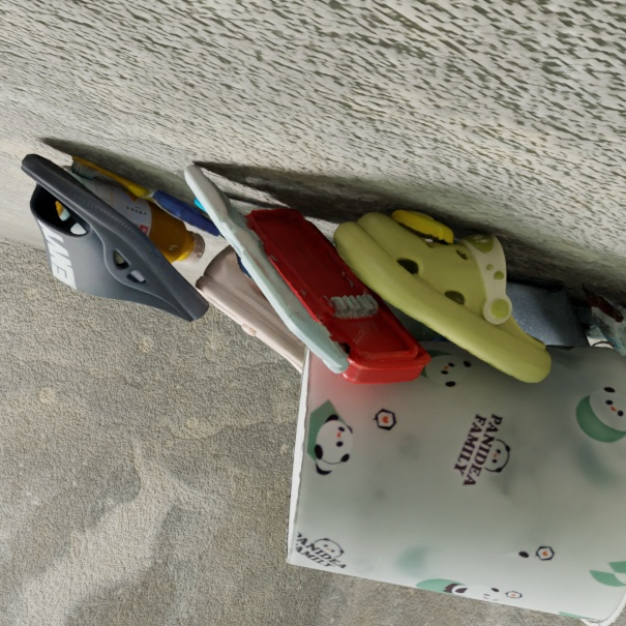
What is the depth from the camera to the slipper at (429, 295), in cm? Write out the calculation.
Edges: (334, 232), (551, 362)
Physical size parallel to the image plane ≈ 18.2 cm
Size in pixels = √((551 − 334)² + (362 − 232)²) = 253 px
Focal length ≈ 950 px
Distance from the camera = focal length × physical size / size in pixels = 950 × 18.2 / 253 = 68.3 cm
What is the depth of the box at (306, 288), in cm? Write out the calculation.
Edges: (194, 164), (389, 383)
Physical size parallel to the image plane ≈ 22.0 cm
Size in pixels = √((389 − 194)² + (383 − 164)²) = 293 px
Distance from the camera = focal length × physical size / size in pixels = 950 × 22.0 / 293 = 71.3 cm
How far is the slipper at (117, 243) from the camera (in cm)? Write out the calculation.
Edges: (23, 159), (208, 309)
Physical size parallel to the image plane ≈ 22.4 cm
Size in pixels = √((208 − 23)² + (309 − 159)²) = 238 px
Distance from the camera = focal length × physical size / size in pixels = 950 × 22.4 / 238 = 89.4 cm
